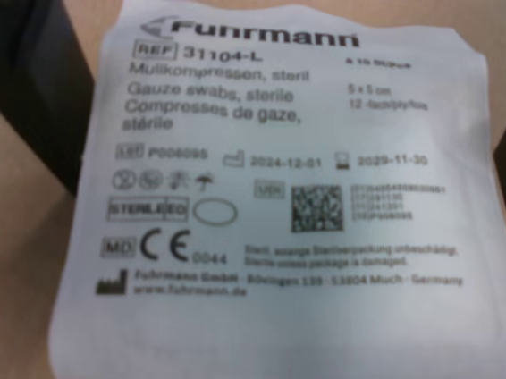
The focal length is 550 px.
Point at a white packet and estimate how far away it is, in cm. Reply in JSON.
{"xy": [292, 258], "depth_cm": 8.5}
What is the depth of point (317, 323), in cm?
8.0
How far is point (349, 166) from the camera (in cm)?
9.2
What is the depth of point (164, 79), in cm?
9.6
